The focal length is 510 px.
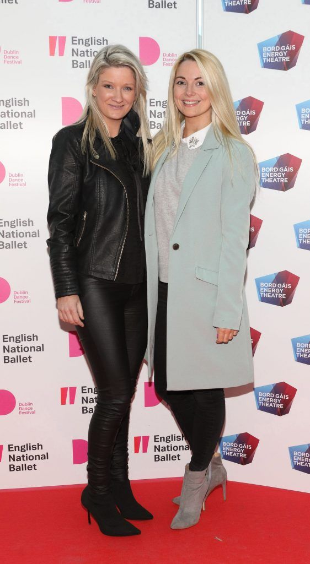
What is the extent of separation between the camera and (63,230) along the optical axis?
6.70 ft

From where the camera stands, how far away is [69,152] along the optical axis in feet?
6.68

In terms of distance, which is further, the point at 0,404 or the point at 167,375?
the point at 0,404

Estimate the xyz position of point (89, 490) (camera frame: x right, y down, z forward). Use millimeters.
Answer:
(-284, 899, 2197)

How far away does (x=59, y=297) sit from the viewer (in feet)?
6.76

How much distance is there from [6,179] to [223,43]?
1258 millimetres

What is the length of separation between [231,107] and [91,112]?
0.58m

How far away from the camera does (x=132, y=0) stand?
247 cm

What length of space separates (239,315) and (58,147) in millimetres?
987

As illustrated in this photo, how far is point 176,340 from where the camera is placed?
6.91ft

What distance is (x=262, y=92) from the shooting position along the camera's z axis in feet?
8.22

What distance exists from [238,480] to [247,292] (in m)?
1.01

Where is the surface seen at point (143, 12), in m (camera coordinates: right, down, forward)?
(-0.06, -1.31, 2.48)

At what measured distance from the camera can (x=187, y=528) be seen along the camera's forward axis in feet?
7.30

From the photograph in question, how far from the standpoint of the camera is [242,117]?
8.27 ft

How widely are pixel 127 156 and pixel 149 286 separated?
57 centimetres

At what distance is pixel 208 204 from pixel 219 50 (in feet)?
3.15

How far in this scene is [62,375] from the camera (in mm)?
2656

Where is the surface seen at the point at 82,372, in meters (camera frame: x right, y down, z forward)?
(-0.38, 0.47, 2.67)

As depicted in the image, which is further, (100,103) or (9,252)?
(9,252)

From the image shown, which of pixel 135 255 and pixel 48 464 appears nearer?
pixel 135 255
